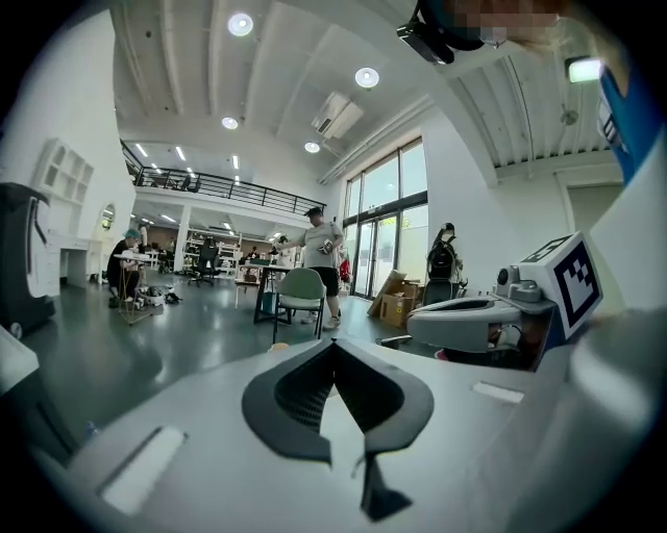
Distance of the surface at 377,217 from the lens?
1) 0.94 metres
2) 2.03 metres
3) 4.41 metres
3)
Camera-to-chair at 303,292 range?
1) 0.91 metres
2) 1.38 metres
2)
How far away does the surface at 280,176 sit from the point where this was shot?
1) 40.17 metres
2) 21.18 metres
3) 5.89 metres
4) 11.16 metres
3)
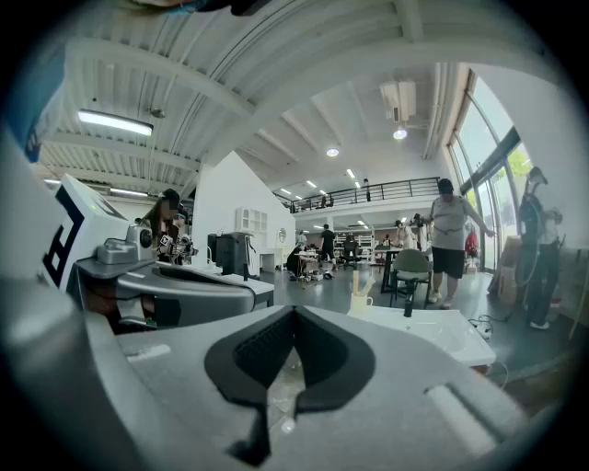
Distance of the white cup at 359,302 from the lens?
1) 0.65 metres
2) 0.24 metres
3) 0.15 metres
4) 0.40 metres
1)
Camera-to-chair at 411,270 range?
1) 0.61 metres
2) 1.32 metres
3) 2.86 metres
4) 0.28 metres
2)
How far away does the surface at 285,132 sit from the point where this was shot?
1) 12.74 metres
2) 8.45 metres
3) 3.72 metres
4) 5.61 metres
4)
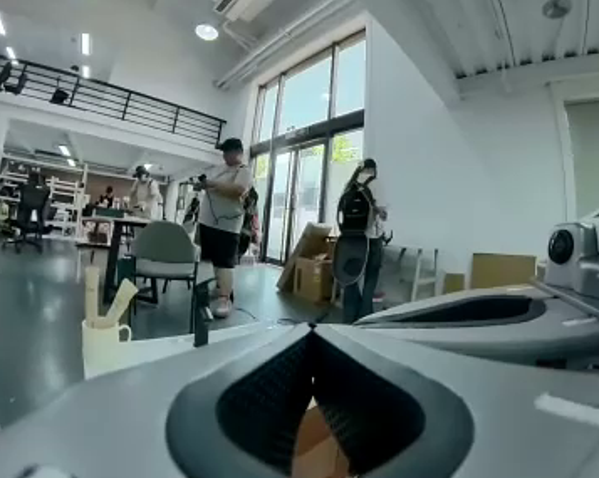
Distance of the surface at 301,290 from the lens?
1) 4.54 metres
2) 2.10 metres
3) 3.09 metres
3)
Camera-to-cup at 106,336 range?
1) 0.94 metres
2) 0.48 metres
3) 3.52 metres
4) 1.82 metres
2)
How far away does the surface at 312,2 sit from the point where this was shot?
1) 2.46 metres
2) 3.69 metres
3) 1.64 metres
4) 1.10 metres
2)
